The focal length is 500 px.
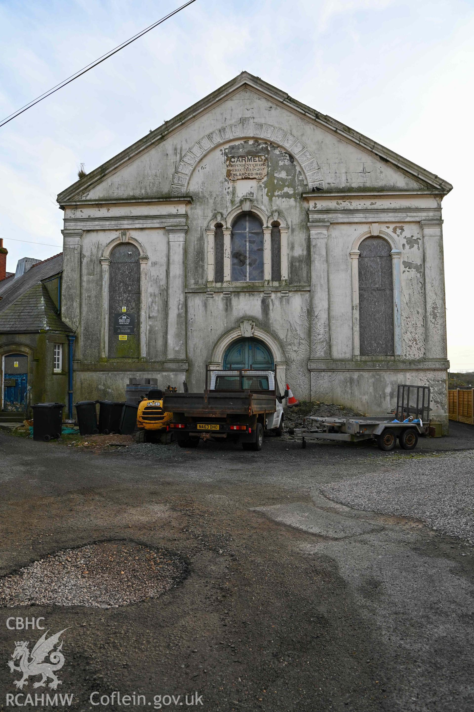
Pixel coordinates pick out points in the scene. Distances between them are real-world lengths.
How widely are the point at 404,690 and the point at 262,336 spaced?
49.1 feet

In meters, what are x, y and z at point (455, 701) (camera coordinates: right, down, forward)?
(1.15, 1.83, 2.67)

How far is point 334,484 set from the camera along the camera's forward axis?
8.23 meters

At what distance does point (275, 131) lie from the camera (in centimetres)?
1809

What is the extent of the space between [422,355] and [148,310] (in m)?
9.63

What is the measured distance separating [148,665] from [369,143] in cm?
1794

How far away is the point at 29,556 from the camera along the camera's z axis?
467 cm

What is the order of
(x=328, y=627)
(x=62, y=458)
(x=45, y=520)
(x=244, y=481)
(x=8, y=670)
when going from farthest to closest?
(x=62, y=458)
(x=244, y=481)
(x=45, y=520)
(x=328, y=627)
(x=8, y=670)

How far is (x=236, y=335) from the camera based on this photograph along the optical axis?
17.6m

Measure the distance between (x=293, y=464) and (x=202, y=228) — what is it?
10501 mm

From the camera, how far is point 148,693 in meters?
2.71

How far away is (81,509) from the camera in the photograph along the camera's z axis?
257 inches

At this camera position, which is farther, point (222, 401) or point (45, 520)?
point (222, 401)

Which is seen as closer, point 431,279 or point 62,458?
point 62,458

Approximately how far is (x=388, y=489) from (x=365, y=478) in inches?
39.1

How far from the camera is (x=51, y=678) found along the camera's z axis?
2.84 m

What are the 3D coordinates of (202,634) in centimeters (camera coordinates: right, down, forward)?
(-23, 185, 334)

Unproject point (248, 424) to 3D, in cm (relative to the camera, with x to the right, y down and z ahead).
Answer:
(27, 161, 1183)

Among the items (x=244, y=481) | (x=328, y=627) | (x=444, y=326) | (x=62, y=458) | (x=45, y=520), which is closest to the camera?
(x=328, y=627)

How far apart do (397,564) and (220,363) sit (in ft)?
43.3

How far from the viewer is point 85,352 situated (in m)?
18.2

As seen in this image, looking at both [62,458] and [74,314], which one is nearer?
[62,458]

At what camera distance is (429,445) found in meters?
14.3
